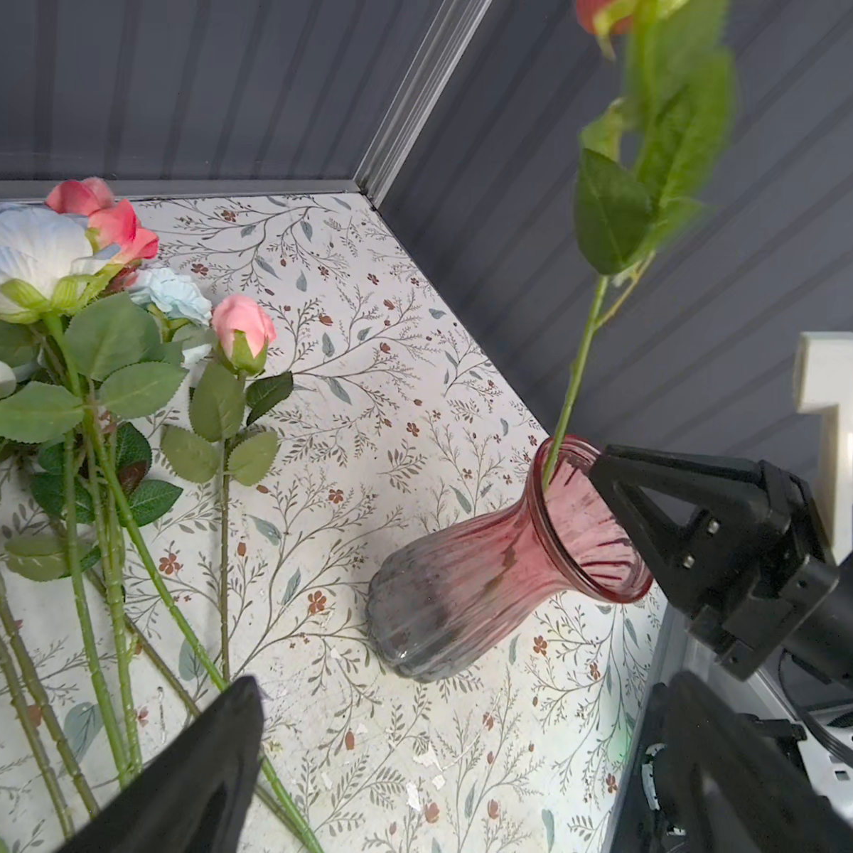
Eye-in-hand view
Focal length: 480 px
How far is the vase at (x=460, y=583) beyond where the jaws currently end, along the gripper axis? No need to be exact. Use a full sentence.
The vase at (x=460, y=583) lies ahead of the gripper tips, along the gripper axis, by 17 cm.
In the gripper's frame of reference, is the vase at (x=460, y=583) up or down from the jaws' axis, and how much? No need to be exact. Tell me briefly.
Go 14 cm down.
